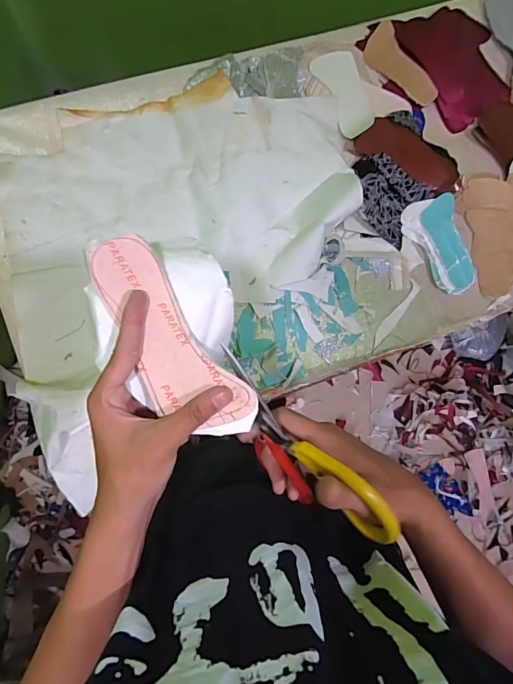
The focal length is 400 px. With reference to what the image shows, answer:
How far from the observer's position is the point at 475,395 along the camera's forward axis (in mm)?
1547

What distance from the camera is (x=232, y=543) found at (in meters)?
0.341

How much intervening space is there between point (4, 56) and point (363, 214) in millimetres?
1067

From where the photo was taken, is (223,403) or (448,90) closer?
(223,403)

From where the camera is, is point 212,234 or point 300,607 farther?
point 212,234

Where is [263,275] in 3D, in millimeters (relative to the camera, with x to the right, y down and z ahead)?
(12, -114, 679)

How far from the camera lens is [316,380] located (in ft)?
2.279

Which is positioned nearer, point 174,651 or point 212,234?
point 174,651

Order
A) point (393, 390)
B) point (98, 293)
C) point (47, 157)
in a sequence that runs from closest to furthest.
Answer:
point (98, 293) < point (47, 157) < point (393, 390)

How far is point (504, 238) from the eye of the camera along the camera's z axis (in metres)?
0.730

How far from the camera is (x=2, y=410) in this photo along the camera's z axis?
3.945 ft

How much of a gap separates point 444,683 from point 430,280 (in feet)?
2.086

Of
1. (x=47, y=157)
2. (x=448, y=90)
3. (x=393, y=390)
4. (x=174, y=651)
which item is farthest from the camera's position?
(x=393, y=390)

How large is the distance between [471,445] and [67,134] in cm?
163.3

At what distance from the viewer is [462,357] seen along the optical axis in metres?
1.522

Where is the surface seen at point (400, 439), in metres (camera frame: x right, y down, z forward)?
(0.548, 0.371, 1.503)

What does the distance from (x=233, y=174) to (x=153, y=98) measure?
0.200 meters

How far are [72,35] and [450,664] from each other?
161.3 centimetres

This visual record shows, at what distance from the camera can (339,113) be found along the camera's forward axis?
0.710 m

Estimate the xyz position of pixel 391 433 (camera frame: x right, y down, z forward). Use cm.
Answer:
(51.2, 34.5, 149.9)

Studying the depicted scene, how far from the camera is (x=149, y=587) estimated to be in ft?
0.995

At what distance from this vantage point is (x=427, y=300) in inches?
28.71

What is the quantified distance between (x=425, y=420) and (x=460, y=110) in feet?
3.600
